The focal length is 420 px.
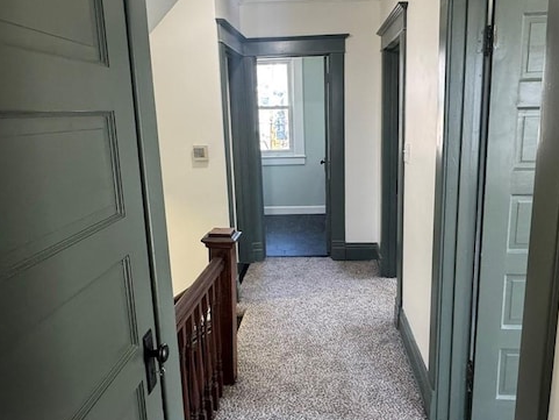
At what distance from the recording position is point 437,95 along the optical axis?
1815 mm

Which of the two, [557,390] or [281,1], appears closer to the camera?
[557,390]

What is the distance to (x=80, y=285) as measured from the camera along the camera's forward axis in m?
0.80

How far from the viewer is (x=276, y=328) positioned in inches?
120

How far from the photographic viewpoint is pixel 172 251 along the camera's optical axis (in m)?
3.51

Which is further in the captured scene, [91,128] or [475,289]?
[475,289]

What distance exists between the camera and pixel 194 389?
76.2 inches

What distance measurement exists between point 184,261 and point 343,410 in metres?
1.81

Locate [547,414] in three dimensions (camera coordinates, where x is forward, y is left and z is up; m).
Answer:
(1.00, -0.65, -0.49)

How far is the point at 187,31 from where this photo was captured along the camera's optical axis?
3.05 metres

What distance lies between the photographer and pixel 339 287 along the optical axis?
12.1ft

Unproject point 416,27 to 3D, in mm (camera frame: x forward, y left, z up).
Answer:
(2242, -755, 1004)

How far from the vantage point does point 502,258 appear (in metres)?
1.76

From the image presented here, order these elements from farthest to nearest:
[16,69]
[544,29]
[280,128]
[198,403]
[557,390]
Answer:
[280,128] > [198,403] > [544,29] > [557,390] > [16,69]

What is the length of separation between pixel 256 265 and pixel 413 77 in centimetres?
250

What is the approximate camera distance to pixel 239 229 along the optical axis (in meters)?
4.17

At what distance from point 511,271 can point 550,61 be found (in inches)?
44.8

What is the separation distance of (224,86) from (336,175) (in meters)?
1.46

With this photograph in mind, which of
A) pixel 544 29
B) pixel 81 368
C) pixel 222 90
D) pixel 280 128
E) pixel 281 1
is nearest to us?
pixel 81 368

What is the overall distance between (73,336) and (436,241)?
1.57 m

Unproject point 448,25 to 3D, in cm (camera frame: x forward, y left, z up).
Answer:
(162, -67, 74)

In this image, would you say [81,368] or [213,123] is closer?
[81,368]

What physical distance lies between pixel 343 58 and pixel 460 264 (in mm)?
2642
